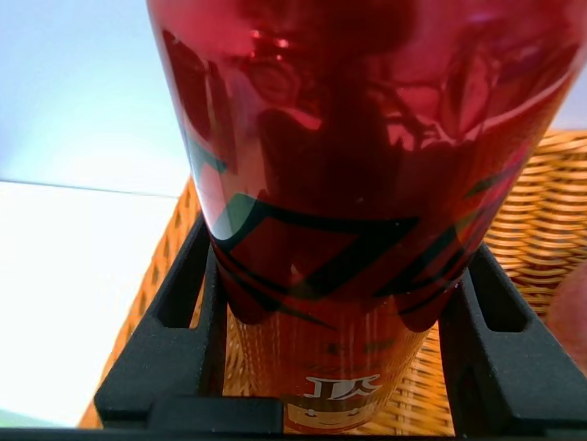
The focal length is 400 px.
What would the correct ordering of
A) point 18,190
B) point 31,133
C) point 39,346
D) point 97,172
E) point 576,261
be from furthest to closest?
point 18,190 → point 97,172 → point 31,133 → point 39,346 → point 576,261

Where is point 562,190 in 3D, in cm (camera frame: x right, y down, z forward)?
(13.2, -1.5, 19.5)

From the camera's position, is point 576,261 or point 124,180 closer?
point 576,261

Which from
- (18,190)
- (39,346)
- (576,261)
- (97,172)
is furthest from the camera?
(18,190)

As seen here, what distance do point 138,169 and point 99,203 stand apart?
0.205 feet

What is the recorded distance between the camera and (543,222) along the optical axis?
0.210 metres

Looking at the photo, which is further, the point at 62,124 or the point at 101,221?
the point at 101,221

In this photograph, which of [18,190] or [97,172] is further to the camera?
[18,190]

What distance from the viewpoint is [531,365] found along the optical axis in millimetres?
80

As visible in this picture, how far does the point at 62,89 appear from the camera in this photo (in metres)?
0.243

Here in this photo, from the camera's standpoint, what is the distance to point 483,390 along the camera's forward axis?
0.082 m

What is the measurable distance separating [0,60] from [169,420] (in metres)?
0.260

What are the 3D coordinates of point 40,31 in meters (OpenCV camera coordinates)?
(-0.136, -0.101, 0.212)

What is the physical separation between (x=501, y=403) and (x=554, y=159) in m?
0.154

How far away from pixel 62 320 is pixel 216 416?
0.249 meters

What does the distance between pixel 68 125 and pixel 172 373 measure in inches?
9.87

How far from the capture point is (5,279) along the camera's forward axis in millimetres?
294

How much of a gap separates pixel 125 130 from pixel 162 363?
0.220 metres

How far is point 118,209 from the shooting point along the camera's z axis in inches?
12.89

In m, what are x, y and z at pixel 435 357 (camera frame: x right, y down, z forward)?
(0.076, 0.074, 0.213)

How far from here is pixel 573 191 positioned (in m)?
0.194

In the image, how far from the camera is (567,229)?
210 mm

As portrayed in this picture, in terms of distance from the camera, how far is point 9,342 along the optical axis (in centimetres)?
26.0
